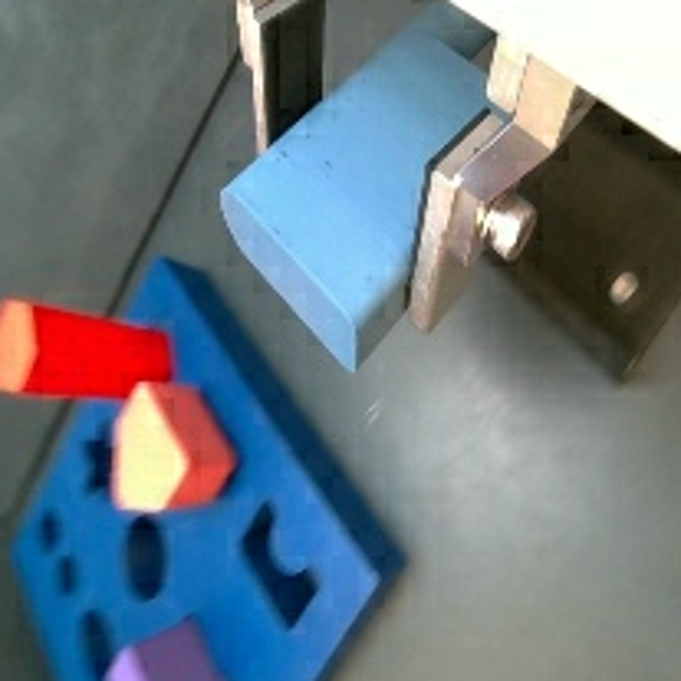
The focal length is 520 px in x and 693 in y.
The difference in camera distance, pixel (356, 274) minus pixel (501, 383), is -17 centimeters.
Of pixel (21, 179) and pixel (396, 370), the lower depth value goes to pixel (396, 370).
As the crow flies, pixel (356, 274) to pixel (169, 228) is 34 centimeters.
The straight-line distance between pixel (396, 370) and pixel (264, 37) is 21 centimeters.
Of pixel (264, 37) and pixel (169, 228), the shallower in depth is pixel (264, 37).
